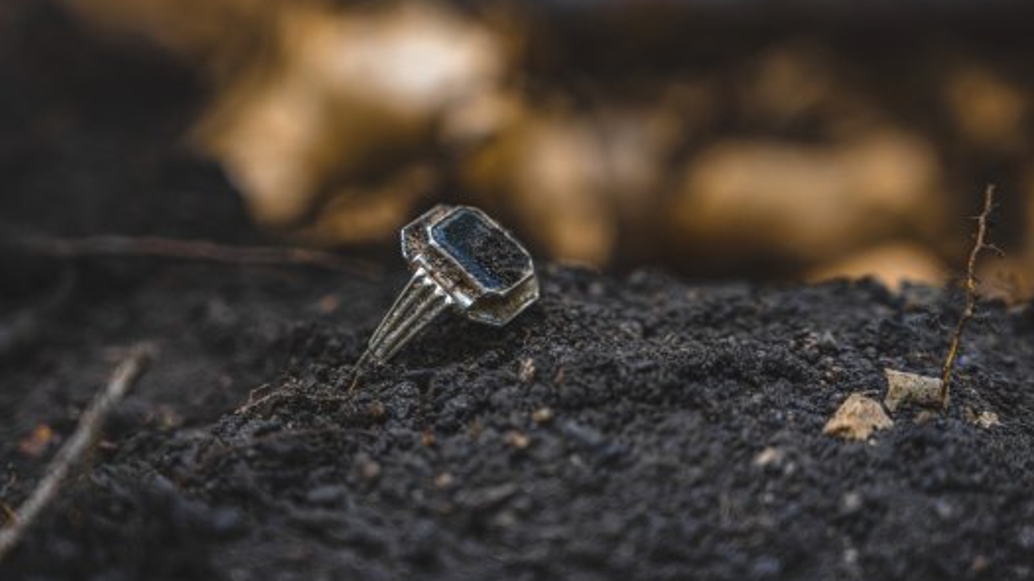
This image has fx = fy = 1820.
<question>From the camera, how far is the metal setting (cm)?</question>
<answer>19.7 cm.</answer>
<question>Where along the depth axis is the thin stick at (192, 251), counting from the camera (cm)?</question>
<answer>26.3 cm.</answer>
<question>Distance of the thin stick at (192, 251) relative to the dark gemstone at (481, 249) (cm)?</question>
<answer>7.6 cm.</answer>
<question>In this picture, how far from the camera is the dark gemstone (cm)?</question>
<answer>19.9 cm.</answer>
